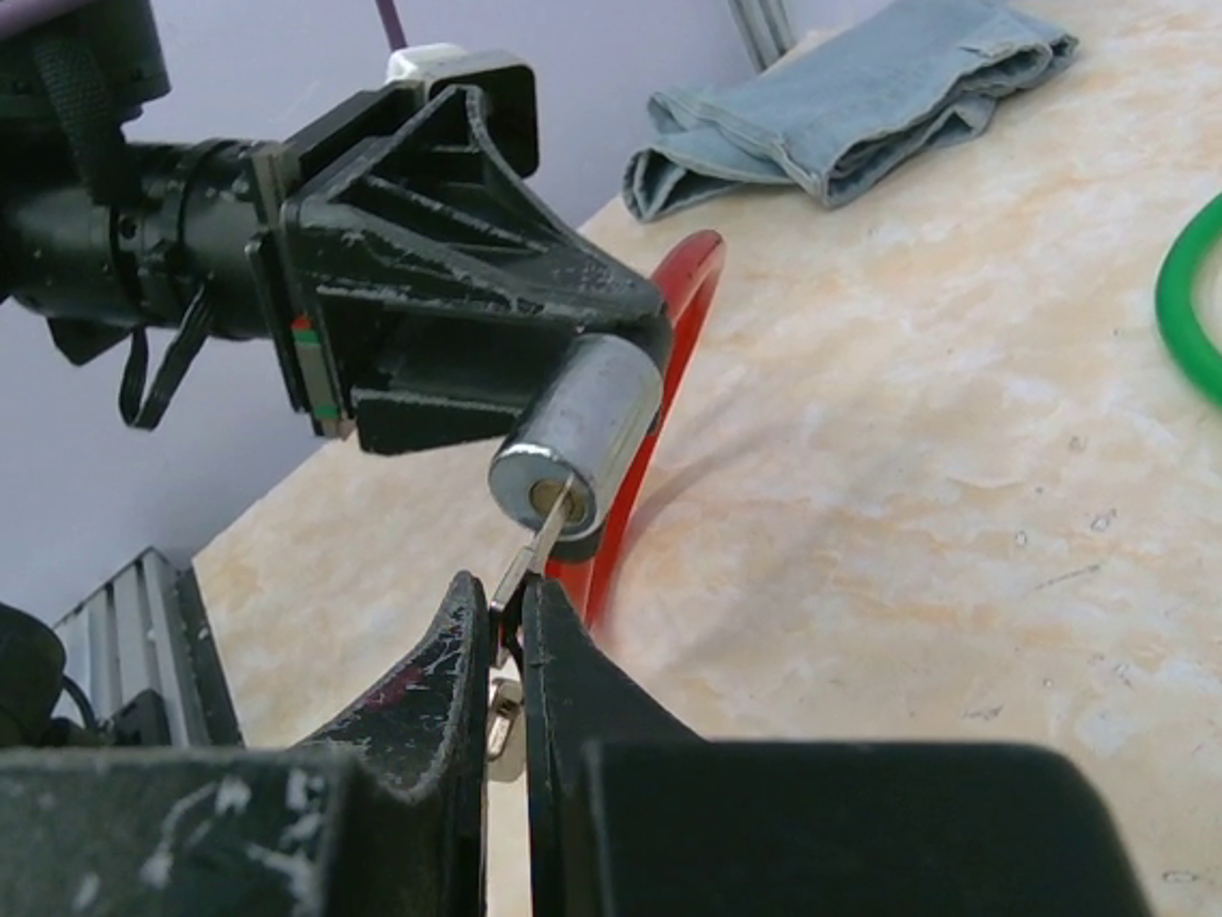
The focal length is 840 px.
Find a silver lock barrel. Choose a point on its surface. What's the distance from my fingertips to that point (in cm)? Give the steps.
Where the fingertips would meet: at (522, 591), depth ≈ 14.9 cm
Silver lock barrel: at (578, 432), depth ≈ 16.4 cm
Ahead = object depth − fingertip depth = 16.4 − 14.9 = 1.5 cm
Right of the fingertips ≈ 1.1 cm
Down from the fingertips ≈ -2.9 cm
Total distance = √(ahead² + right² + down²) = √(1.5² + 1.1² + (-2.9)²) = 3.4 cm
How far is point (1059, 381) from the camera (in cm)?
32.9
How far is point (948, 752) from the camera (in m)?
0.03
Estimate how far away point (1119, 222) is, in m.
0.37
